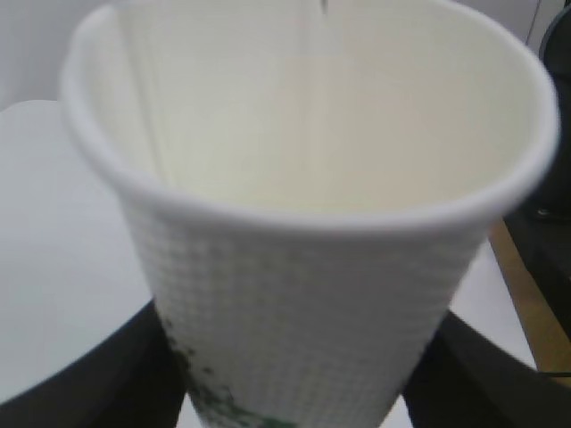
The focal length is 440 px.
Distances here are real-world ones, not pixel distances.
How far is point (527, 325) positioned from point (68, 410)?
1.011 ft

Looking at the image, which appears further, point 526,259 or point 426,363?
point 526,259

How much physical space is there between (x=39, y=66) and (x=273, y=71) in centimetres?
55.2

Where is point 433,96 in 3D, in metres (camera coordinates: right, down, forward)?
(0.034, -0.024, 0.102)

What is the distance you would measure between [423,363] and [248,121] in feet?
0.247

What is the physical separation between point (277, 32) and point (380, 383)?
8.6cm

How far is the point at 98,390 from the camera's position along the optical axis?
71mm

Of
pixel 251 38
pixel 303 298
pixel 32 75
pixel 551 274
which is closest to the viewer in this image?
pixel 303 298

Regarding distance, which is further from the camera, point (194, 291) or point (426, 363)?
point (426, 363)

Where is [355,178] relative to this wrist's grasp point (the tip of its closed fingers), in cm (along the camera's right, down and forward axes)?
(1.8, -3.8, 0.6)

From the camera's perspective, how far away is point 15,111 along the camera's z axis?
555 mm

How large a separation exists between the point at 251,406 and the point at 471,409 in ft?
0.134

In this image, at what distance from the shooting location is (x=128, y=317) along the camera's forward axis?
0.297 m

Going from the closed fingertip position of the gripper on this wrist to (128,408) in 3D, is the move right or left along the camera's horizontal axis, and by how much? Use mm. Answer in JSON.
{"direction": "left", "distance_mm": 29}

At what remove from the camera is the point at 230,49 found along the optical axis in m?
0.111

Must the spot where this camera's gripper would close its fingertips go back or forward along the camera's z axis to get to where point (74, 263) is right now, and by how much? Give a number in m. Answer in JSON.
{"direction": "forward", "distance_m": 0.217}

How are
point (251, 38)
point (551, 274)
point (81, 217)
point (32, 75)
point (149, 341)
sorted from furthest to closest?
point (32, 75), point (81, 217), point (551, 274), point (251, 38), point (149, 341)

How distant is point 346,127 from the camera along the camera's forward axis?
12.2 cm

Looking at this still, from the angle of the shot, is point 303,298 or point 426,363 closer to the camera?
point 303,298

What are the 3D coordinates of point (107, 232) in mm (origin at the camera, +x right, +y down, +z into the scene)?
(-149, 27, 369)

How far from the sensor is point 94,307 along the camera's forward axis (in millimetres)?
304

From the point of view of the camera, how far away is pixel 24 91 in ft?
1.885

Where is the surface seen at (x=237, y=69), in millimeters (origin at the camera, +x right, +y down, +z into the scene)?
(-12, -34, 114)

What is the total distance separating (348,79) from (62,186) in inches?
15.07

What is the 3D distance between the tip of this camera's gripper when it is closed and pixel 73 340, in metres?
0.219

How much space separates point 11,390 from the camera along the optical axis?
0.829 feet

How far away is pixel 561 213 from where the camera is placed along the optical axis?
1.075 ft
